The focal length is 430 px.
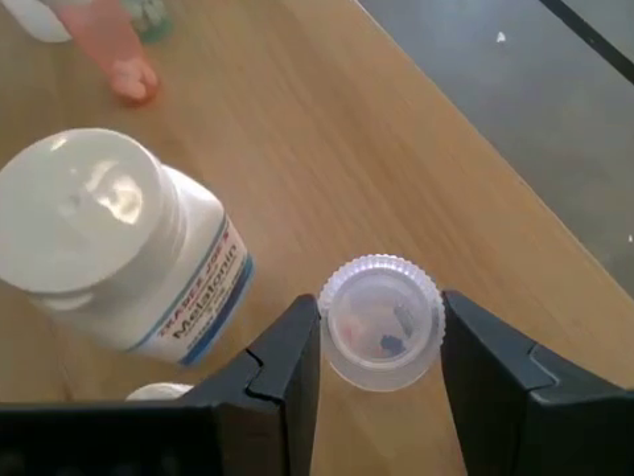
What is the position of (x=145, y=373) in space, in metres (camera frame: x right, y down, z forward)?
(-0.063, 0.050, 0.160)

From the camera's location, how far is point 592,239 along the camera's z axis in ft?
4.027

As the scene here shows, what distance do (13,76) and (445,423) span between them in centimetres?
25.4

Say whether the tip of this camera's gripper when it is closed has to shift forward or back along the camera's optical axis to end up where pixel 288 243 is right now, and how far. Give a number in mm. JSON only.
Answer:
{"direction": "forward", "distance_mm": 70}

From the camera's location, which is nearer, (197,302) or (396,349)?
(396,349)

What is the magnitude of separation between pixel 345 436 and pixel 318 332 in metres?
0.075

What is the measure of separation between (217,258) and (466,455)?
80 mm

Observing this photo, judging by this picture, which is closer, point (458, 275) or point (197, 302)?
point (197, 302)

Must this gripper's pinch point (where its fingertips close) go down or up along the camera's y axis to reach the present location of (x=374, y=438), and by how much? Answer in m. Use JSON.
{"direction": "down", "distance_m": 0.052}

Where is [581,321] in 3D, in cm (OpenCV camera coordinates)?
(10.2, 3.2, 15.9)

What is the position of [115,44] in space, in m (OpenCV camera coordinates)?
(-0.083, -0.080, 0.180)

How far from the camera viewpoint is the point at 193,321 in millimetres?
129

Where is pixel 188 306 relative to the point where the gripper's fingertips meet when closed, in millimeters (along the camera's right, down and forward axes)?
(-52, 0, 12)

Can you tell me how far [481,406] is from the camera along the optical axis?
74mm

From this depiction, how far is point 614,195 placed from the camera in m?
1.279

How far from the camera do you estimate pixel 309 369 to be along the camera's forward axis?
0.084 m

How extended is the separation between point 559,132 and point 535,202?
1430 mm

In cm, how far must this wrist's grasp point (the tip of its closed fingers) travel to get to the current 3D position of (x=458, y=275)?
7.3

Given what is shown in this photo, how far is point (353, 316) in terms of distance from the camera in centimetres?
10.3

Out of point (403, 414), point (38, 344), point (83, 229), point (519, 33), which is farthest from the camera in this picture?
point (519, 33)

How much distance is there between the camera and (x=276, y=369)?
67 millimetres

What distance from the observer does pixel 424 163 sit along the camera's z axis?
0.189m

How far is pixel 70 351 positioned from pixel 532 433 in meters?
0.335

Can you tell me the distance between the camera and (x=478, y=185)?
18.3 centimetres

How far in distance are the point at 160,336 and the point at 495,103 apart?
1.544 m

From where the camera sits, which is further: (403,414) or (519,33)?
(519,33)

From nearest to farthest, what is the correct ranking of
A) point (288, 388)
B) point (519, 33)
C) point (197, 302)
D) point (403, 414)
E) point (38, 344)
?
point (288, 388) < point (197, 302) < point (403, 414) < point (38, 344) < point (519, 33)
